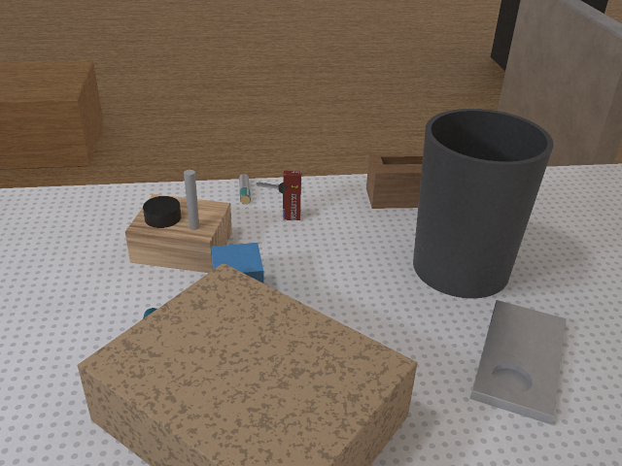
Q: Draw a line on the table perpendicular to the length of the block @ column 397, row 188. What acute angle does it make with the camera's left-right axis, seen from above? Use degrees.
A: about 84°
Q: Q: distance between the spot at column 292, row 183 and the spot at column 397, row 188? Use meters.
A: about 0.109m
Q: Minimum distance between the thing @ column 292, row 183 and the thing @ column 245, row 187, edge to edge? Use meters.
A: about 0.038m
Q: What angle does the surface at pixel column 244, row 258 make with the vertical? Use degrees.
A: about 90°
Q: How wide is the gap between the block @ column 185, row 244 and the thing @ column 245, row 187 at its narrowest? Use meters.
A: about 0.049m
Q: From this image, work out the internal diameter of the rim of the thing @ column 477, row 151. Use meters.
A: about 0.088m
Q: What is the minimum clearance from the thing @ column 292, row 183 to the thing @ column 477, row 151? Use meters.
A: about 0.113m
